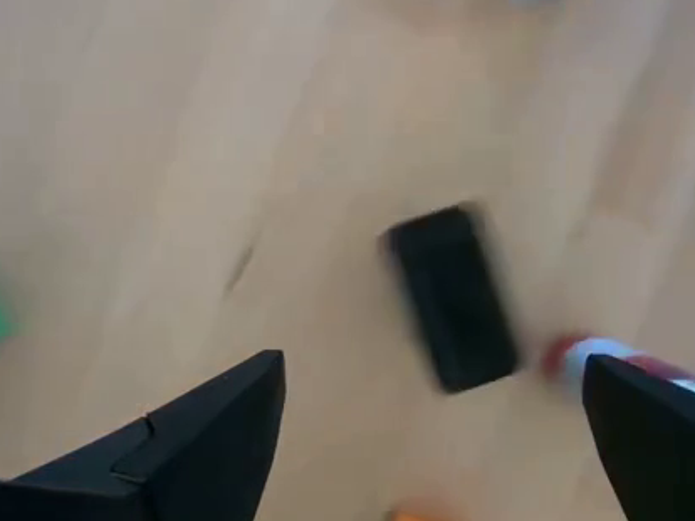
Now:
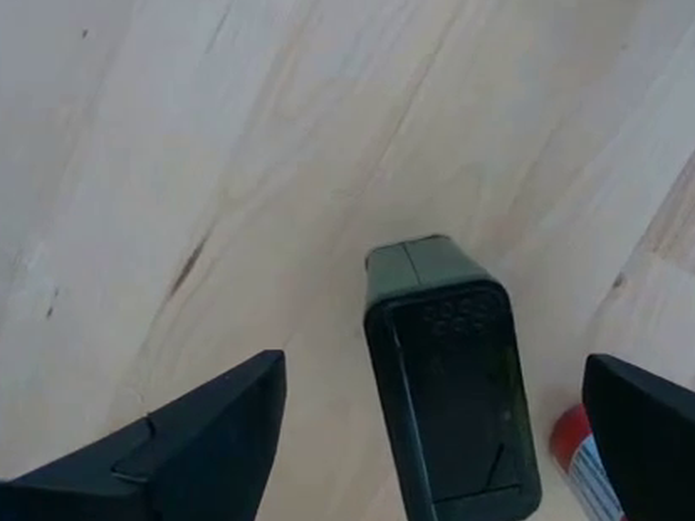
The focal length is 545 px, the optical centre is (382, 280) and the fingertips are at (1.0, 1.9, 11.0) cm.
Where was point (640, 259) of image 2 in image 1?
[589, 215]
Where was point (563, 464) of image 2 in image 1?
[552, 375]
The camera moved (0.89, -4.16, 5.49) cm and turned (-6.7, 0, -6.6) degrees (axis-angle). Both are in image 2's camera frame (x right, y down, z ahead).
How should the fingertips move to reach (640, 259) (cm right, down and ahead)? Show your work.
Match in image 1: (589, 215)
Lens distortion: small
Without the rotation = (589, 215) rotated by (6.7, 0, 6.6) degrees = (603, 174)
Parallax in y = 174 − 259 = -85 px
Pixels from centre = 174 − 280 = -106 px
Depth = (focal length × move down − pixels from centre × move ahead) ÷ parallax = (545 × (-4.16) − (-106) × 5.49) ÷ (-85) = (-2267.2 − (-581.94)) ÷ (-85) = -1685.26 ÷ (-85) = 19.8 cm
Right of the camera = (x − centre x) × depth ÷ focal length = (640 − 382) × 19.8 ÷ 545 = 9.4 cm
Down from the camera = (y − centre y) × depth ÷ focal length = (259 − 280) × 19.8 ÷ 545 = -0.8 cm
Offset = (right, down, depth) − fingertips = (9.4, -0.8, 19.8) − (1.0, 1.9, 11.0) = (8.4, -2.7, 8.8) cm
Between the fingers? no
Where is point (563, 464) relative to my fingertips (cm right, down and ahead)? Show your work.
Match in image 1: (552, 375)
Lens distortion: small
Without the rotation = (552, 375) rotated by (6.7, 0, 6.6) degrees = (541, 329)
Parallax in y = 329 − 464 = -135 px
Pixels from centre = 329 − 280 = 49 px
Depth = (focal length × move down − pixels from centre × move ahead) ÷ parallax = (545 × (-4.16) − 49 × 5.49) ÷ (-135) = (-2267.2 − 269.01) ÷ (-135) = -2536.21 ÷ (-135) = 18.8 cm
Right of the camera = (x − centre x) × depth ÷ focal length = (563 − 382) × 18.8 ÷ 545 = 6.2 cm
Down from the camera = (y − centre y) × depth ÷ focal length = (464 − 280) × 18.8 ÷ 545 = 6.3 cm
Offset = (right, down, depth) − fingertips = (6.2, 6.3, 18.8) − (1.0, 1.9, 11.0) = (5.2, 4.4, 7.8) cm
Between the fingers? no
